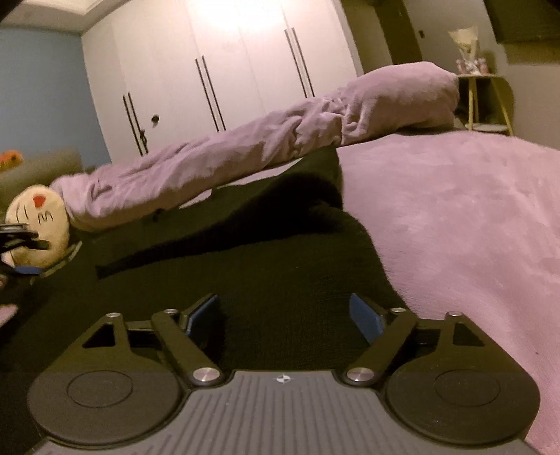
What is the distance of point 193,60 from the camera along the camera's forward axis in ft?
5.846

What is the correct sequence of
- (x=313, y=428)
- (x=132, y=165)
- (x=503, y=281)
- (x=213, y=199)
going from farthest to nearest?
1. (x=132, y=165)
2. (x=213, y=199)
3. (x=503, y=281)
4. (x=313, y=428)

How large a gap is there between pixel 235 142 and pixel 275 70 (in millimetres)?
1675

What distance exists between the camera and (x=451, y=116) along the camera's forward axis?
49.6cm

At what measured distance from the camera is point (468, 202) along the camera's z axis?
0.194m

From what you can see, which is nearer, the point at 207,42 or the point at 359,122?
the point at 359,122

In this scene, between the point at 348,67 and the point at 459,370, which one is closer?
the point at 459,370

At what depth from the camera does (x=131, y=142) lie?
82.06 inches

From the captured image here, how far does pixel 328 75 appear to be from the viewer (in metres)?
1.840

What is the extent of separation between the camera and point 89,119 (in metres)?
1.842

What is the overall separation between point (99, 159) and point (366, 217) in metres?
2.683

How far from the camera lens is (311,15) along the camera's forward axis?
1.593 meters

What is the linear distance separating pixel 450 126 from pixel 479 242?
54.8cm

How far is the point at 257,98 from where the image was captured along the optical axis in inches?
76.77

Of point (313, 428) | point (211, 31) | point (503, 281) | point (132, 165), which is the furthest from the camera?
point (211, 31)

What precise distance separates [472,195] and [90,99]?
9.854 feet

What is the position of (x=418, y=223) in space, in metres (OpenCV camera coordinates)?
(0.106, -0.011, 0.185)

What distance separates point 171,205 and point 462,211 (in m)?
0.605

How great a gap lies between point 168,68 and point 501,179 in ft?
8.124

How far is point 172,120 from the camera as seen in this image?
201.7cm

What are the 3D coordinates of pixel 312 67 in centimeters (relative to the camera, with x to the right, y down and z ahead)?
(23.7, -140.1, 181.3)

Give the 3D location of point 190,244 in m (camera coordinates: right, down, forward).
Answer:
(-0.099, 0.008, 0.265)

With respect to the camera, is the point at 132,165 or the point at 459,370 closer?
the point at 459,370
